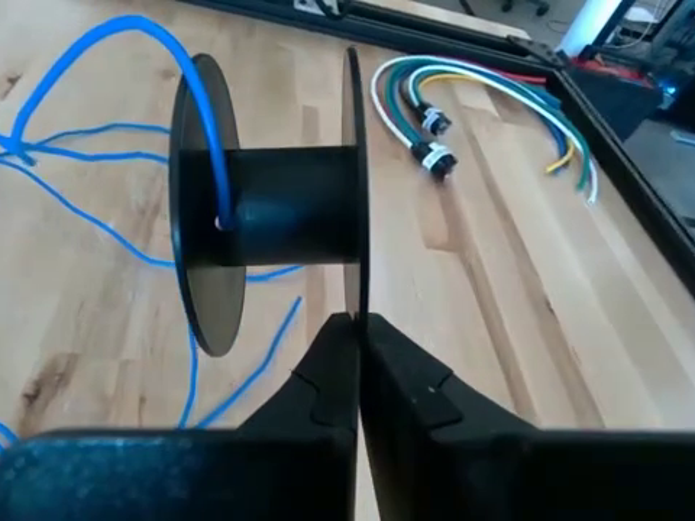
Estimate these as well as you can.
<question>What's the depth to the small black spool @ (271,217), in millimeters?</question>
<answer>107 mm.</answer>
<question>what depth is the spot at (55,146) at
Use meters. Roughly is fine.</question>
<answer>Close to 0.30 m.</answer>
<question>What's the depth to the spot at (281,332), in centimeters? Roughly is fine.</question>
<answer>About 26 cm from the camera.</answer>
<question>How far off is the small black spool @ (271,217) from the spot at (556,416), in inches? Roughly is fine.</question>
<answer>Around 9 in.</answer>
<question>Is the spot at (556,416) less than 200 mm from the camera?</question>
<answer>No</answer>
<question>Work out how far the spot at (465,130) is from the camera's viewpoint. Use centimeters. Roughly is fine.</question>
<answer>Close to 46 cm.</answer>
